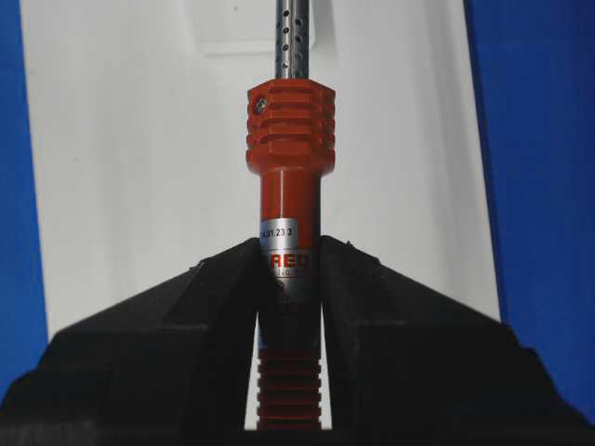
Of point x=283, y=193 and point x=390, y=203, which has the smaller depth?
point x=283, y=193

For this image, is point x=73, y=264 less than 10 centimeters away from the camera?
No

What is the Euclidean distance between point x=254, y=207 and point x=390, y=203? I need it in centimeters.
7.1

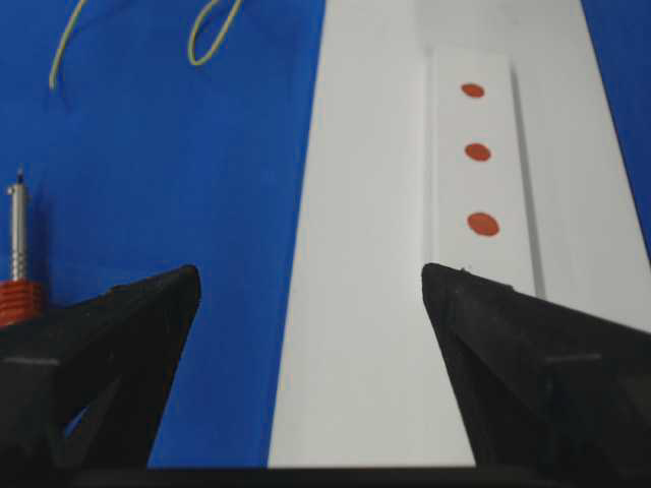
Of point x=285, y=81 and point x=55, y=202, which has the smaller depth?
point x=55, y=202

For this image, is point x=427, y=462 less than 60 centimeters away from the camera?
Yes

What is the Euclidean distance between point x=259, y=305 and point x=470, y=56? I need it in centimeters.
25.0

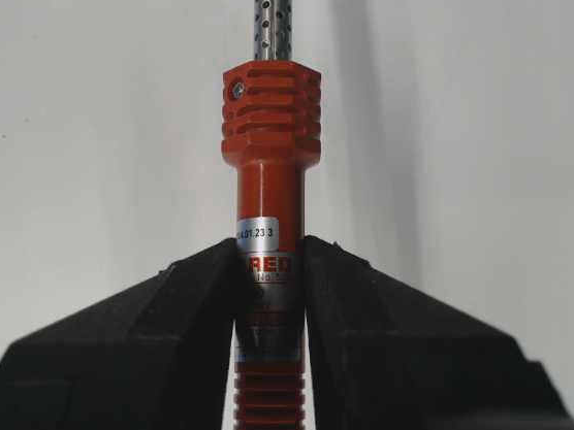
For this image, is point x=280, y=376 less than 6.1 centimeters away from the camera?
No

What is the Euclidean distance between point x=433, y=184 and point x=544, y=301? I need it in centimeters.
6.0

